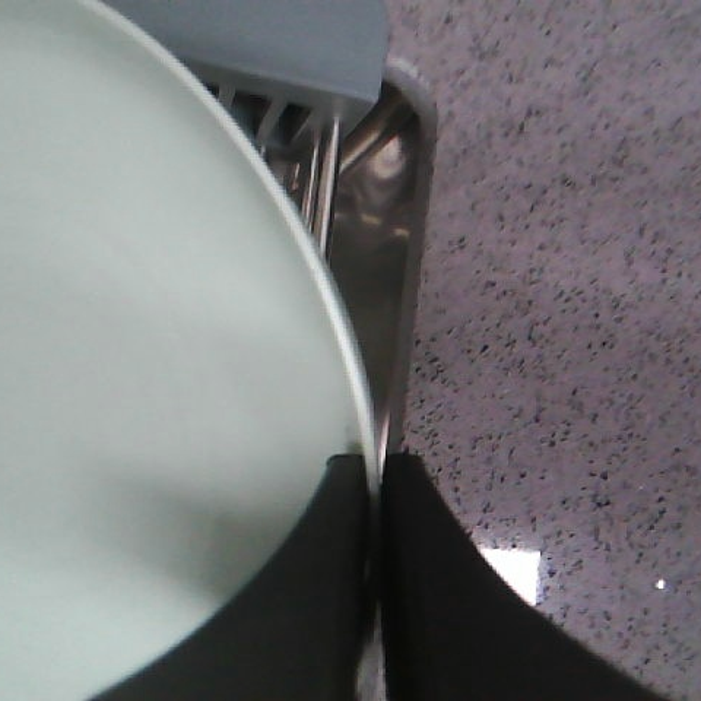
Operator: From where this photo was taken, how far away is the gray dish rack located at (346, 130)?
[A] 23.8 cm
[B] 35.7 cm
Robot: [A] 23.8 cm
